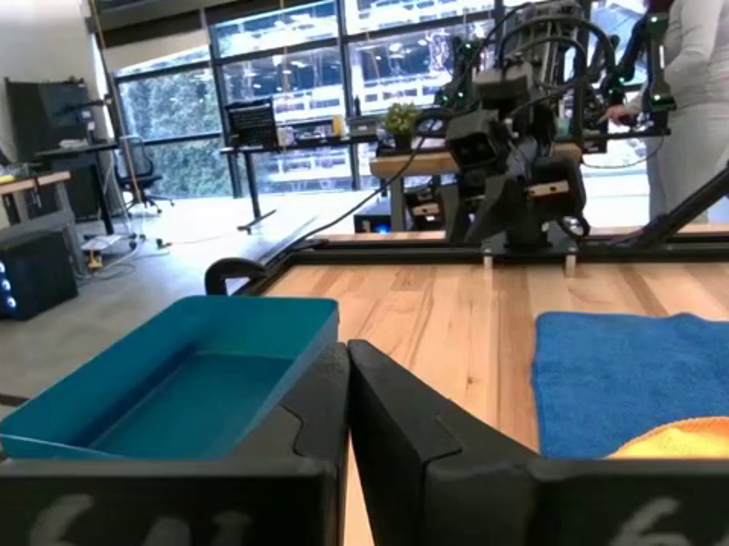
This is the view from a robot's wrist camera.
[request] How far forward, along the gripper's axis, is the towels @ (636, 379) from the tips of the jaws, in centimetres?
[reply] 25.7
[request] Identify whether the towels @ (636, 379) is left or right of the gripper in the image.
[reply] right
